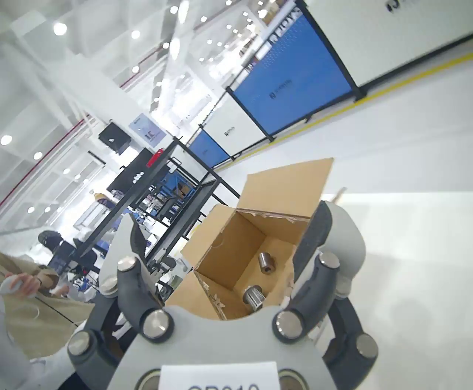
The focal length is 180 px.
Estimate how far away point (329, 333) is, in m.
0.319
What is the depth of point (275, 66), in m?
2.106
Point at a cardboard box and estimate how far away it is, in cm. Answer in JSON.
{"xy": [270, 218], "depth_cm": 44.5}
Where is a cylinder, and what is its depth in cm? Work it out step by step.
Position in the image: (266, 263)
Endpoints: (264, 252), (269, 273)
Size in the image = √((269 − 264)² + (273 − 252)²) = 22 px
Actual size ≈ 5.9 cm
Distance = focal length × actual size / size in the image = 180 × 5.9 / 22 = 48.3 cm
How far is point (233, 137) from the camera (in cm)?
356.2
